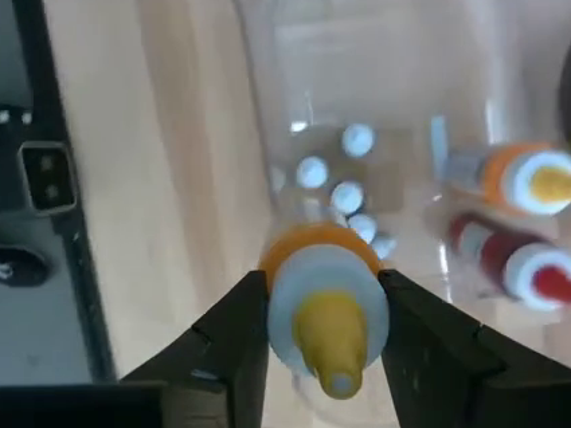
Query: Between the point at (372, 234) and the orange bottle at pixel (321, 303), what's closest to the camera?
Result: orange bottle at pixel (321, 303)
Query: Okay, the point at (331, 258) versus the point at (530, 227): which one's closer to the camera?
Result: point at (331, 258)
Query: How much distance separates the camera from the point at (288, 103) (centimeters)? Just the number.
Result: 28
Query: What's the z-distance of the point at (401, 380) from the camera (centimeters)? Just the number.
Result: 9
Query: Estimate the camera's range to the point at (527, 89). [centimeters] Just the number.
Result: 27
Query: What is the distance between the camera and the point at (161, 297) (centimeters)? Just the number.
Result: 31
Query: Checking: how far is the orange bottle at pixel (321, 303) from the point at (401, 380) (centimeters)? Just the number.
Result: 2
